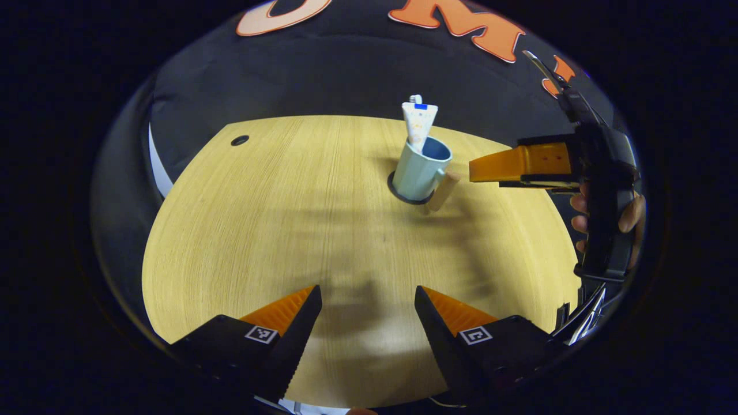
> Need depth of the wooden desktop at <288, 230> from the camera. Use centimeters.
Roughly 23.0 centimeters.
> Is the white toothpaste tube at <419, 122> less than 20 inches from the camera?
Yes
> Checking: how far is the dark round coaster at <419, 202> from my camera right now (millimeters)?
Depth: 285 millimeters.
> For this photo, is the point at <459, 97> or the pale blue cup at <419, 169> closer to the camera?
The pale blue cup at <419, 169>, I think.
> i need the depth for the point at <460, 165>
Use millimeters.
375 millimeters from the camera.
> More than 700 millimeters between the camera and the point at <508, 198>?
No
